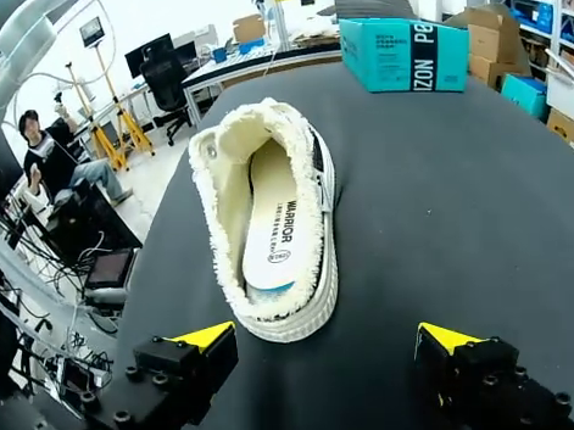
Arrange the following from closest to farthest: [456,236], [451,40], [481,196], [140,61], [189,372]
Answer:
[189,372], [456,236], [481,196], [451,40], [140,61]

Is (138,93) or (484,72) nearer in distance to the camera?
(484,72)

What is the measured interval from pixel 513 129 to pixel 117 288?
4.204 feet

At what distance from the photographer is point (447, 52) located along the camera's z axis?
35.8cm

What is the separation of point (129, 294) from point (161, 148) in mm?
3098

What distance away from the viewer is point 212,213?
16.2 centimetres

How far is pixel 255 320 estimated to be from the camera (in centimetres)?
14.3

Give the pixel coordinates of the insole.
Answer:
(272,229)

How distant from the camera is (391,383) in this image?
0.410 feet

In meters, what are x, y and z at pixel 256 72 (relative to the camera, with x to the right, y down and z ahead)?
(-0.200, -0.823, 1.319)

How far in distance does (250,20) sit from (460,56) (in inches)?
71.48

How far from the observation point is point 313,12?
2.451 m

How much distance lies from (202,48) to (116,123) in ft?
5.058

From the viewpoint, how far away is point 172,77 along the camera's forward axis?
7.413ft

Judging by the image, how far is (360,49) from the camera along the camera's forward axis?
0.423 metres

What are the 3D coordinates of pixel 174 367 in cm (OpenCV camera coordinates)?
(-3.9, 4.9, 6.8)

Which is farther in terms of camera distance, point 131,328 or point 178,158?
point 178,158

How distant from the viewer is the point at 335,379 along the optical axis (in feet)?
0.449
